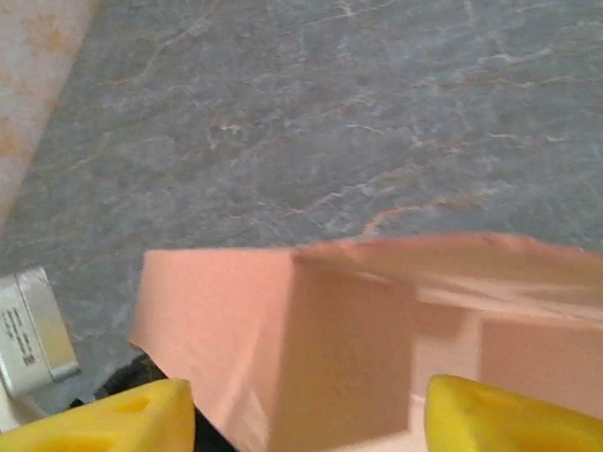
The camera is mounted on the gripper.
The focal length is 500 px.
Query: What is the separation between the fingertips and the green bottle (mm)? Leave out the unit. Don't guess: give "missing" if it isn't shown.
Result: missing
Query: Is the small silver-and-white block at 15,331 left or right of the robot hand? Don't guess: give "missing" if it isn't shown.
Result: left
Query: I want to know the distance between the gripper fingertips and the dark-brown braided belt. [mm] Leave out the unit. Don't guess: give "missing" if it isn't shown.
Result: missing
